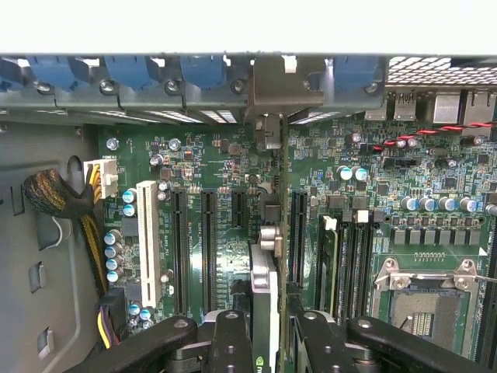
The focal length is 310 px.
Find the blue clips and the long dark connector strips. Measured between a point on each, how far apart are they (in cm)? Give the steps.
Blue clips: pixel (203, 71), depth: about 8.2 cm
Long dark connector strips: pixel (207, 237), depth: about 21.5 cm
Gap in the image plane: about 6.7 cm
Depth gap = 21.5 - 8.2 = 13.3 cm
Total distance = sqrt(gap in the image plane^2 + depth gap^2) = sqrt(6.7^2 + 13.3^2) = 14.9 cm
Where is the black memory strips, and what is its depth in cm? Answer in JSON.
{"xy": [345, 256], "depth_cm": 21.6}
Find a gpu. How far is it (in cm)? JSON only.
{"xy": [264, 307], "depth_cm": 12.6}
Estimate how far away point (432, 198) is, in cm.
21.0
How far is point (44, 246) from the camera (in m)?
0.164
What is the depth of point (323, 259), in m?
0.207
